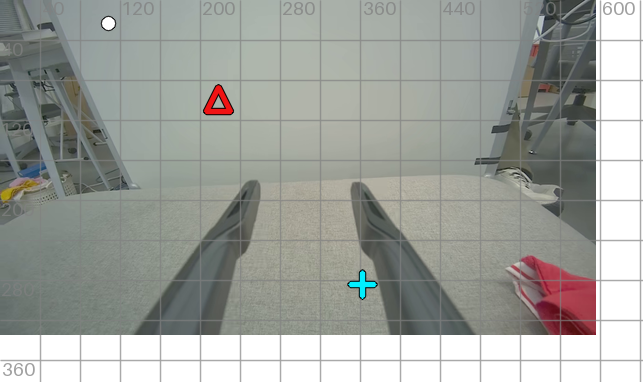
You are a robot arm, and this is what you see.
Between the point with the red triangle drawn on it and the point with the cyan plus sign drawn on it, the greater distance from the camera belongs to the point with the red triangle drawn on it.
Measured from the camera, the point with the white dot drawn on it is 599 mm away.
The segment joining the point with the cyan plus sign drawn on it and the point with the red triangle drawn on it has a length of 603 mm.
